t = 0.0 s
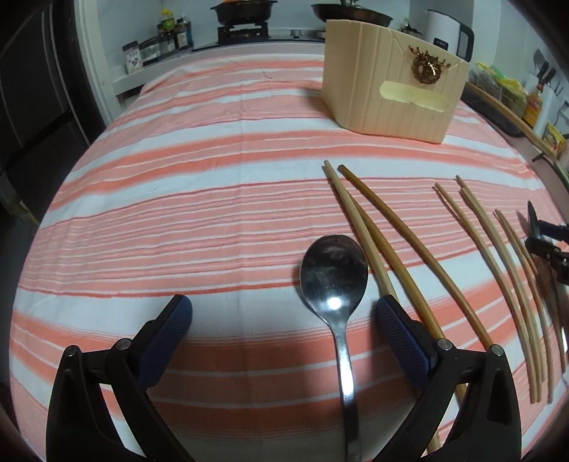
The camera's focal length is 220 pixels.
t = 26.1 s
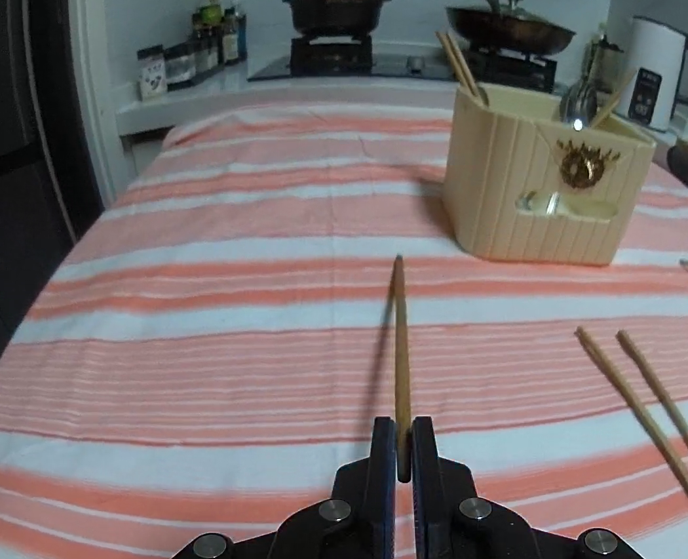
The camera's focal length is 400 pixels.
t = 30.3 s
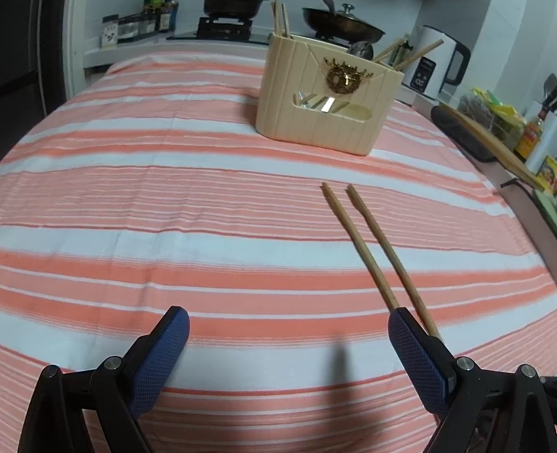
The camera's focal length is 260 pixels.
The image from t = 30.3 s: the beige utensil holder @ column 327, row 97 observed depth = 258 mm
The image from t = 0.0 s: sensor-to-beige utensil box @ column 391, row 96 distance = 170 mm
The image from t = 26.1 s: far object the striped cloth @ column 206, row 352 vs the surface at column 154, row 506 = the striped cloth @ column 206, row 352
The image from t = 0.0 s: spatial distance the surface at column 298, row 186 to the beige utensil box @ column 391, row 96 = 145 mm
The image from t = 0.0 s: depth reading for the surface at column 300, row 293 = 113 mm
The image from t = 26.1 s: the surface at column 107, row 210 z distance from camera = 431 mm
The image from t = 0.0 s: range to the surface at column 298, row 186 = 160 mm
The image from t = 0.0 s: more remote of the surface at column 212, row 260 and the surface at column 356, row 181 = the surface at column 356, row 181
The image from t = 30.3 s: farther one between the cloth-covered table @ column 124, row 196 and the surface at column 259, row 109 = the surface at column 259, row 109
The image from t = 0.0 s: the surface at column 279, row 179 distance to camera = 164 mm
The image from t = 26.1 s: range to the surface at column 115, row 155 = 669 mm
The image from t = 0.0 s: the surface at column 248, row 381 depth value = 87 mm
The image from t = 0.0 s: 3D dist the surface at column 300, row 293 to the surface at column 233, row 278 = 38 mm
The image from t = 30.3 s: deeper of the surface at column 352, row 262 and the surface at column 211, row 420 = the surface at column 352, row 262
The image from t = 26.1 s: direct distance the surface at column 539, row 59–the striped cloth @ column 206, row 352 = 983 mm
